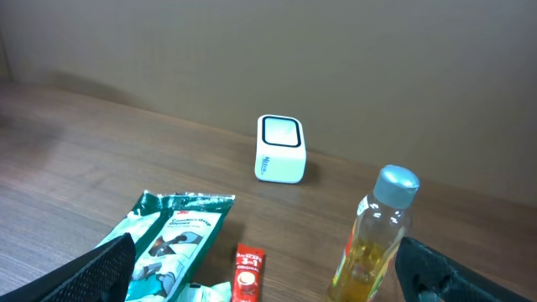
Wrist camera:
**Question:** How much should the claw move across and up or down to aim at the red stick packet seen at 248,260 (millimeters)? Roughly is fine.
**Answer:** left: 20 millimeters, down: 171 millimeters

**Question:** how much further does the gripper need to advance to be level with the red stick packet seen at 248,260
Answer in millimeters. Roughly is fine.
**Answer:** approx. 157 millimeters

